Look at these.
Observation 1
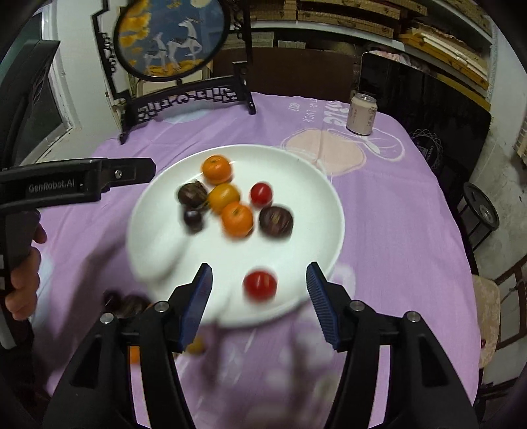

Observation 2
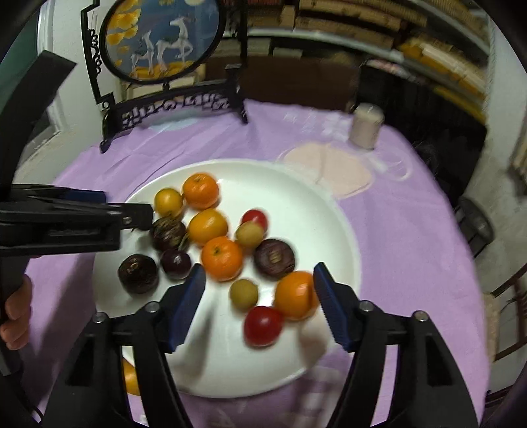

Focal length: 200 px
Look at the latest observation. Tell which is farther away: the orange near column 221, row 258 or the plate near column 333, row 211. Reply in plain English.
Of the two, the orange near column 221, row 258 and the plate near column 333, row 211, the farther is the plate.
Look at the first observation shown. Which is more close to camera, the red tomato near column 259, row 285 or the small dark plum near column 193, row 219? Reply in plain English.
Checking the red tomato near column 259, row 285 against the small dark plum near column 193, row 219, the one with less depth is the red tomato.
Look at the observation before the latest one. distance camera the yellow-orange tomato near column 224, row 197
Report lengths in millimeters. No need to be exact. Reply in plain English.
The picture puts the yellow-orange tomato near column 224, row 197 at a depth of 235 mm.
